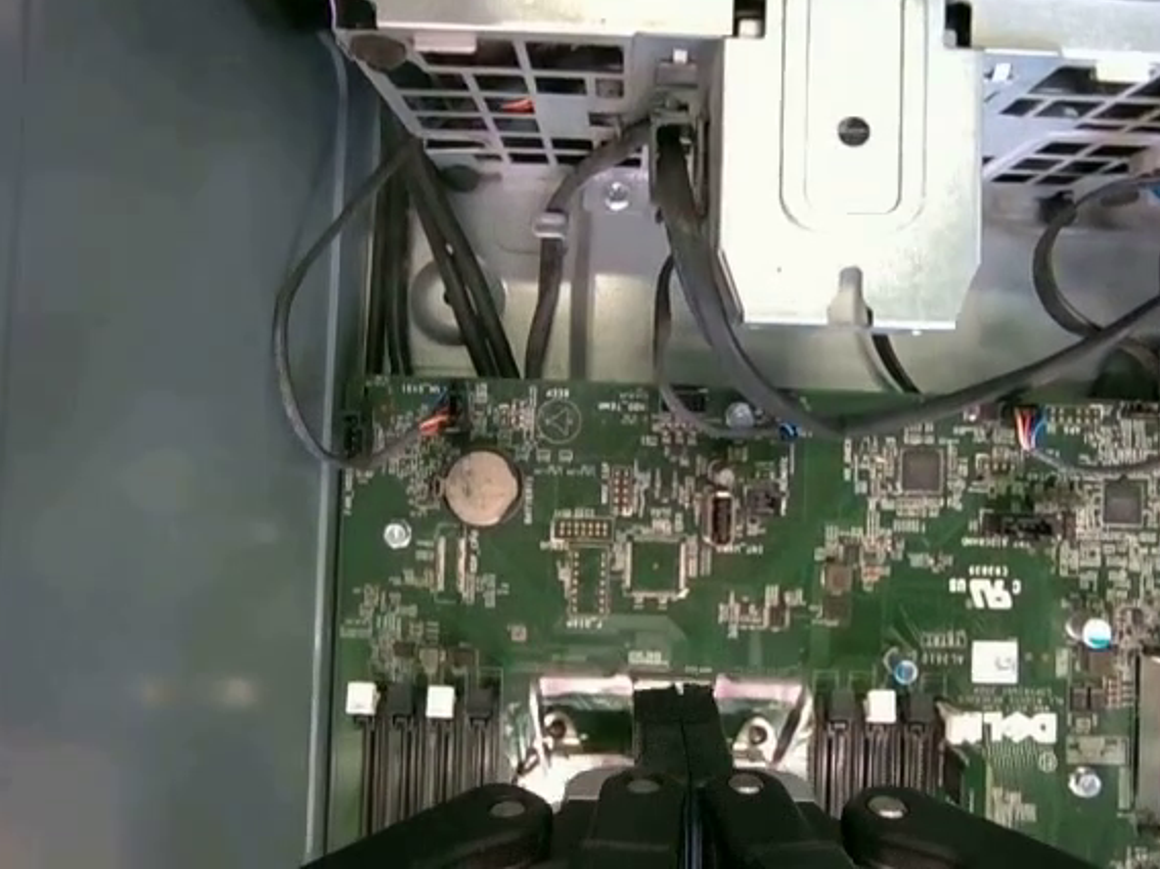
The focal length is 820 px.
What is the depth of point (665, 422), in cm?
22.8
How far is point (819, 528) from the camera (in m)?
0.228
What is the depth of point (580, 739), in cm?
22.0
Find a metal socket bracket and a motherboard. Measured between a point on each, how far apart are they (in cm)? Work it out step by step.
Metal socket bracket: at (845, 117), depth ≈ 14.8 cm
Motherboard: at (917, 608), depth ≈ 22.7 cm
Difference in the image plane ≈ 11.9 cm
Depth difference = 22.7 − 14.8 = 7.9 cm
Straight-line distance = √(difference in the image plane² + depth difference²) = √(11.9² + 7.9²) = 14.3 cm
